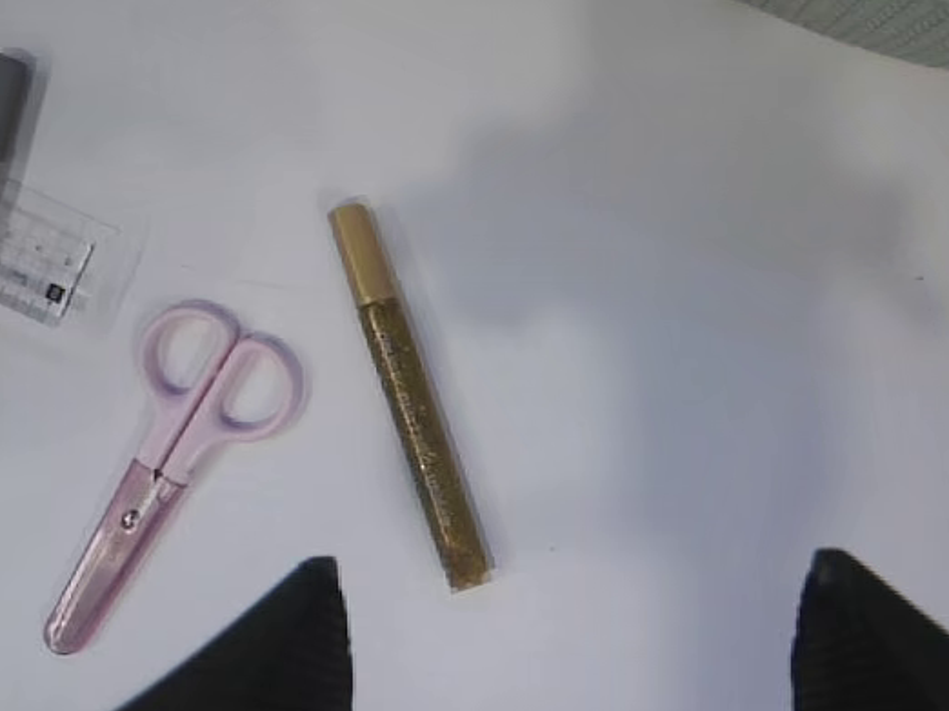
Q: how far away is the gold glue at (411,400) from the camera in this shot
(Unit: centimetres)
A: about 28.5 cm
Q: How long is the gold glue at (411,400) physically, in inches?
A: about 5.1 in
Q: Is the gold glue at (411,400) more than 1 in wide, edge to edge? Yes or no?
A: no
